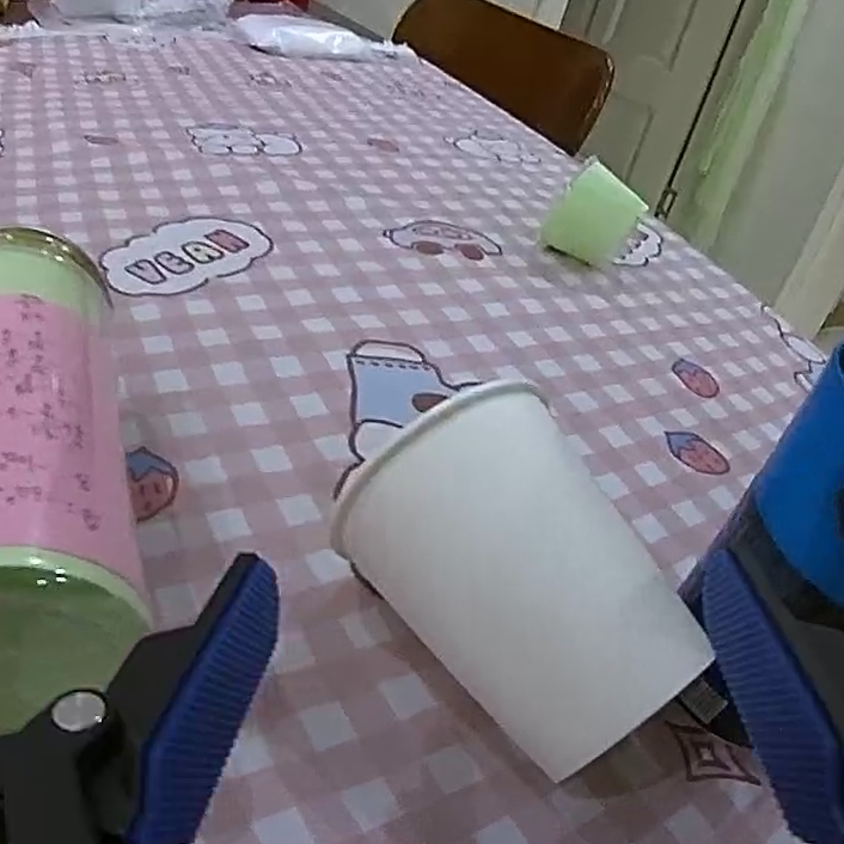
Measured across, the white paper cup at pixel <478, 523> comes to 5.6 cm.
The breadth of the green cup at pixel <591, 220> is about 4.5 cm.
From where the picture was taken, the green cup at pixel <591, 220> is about 42.2 cm away.
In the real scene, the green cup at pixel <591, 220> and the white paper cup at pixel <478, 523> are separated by 29.2 cm, point to point.
